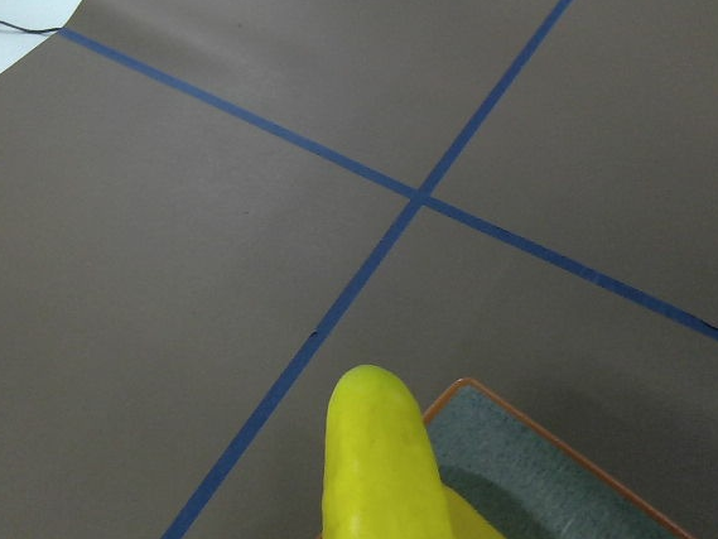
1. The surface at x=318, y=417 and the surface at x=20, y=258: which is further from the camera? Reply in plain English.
The surface at x=20, y=258, by depth.
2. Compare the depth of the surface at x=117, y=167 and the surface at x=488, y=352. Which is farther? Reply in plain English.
The surface at x=117, y=167 lies farther out.
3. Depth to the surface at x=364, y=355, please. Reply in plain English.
Around 37.6 cm.
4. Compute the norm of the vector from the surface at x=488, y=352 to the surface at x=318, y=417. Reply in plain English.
Around 11.5 cm.
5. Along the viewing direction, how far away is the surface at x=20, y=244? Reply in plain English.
The depth is 43.0 cm.
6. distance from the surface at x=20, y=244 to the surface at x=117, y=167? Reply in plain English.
About 9.3 cm apart.
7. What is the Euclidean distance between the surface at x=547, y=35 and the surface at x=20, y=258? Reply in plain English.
That's roughly 47.7 cm.
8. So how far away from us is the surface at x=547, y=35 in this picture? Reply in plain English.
That's 53.6 cm.
